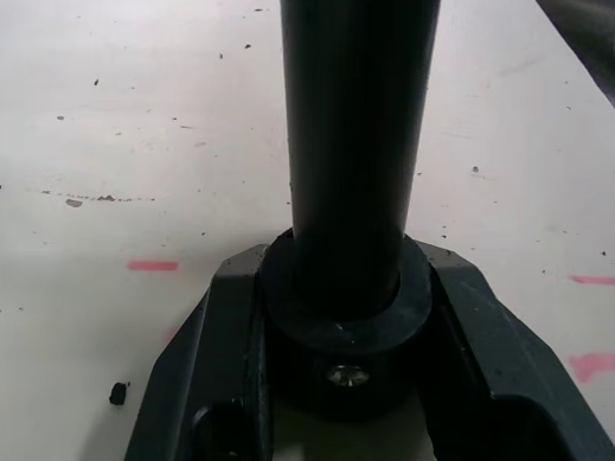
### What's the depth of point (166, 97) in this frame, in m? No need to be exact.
Looks like 0.15 m.

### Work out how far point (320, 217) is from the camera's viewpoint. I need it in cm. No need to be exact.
6 cm or so.

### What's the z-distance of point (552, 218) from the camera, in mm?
I'd estimate 122 mm.

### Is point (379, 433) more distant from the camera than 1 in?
Yes.

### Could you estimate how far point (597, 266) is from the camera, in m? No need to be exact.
Estimated at 0.11 m.

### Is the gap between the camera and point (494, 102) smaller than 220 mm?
Yes.

